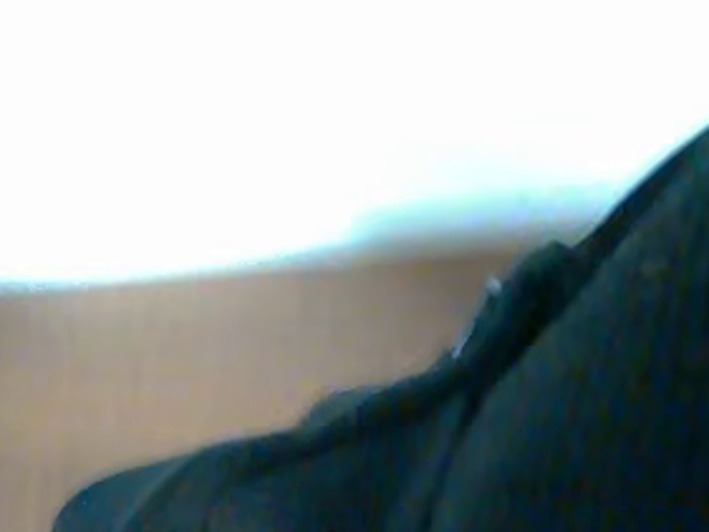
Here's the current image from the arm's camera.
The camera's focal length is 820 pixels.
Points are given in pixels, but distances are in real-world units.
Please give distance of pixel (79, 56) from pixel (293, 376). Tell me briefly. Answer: 21.9 cm
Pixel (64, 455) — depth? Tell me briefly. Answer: Depth: 56.2 cm.
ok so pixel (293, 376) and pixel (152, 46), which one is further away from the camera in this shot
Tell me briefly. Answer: Pixel (293, 376) is further away.
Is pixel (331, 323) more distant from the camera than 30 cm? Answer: Yep.
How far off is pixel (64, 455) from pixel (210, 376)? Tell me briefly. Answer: Approximately 12.7 cm.
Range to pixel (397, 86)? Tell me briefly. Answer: About 38.4 cm from the camera.
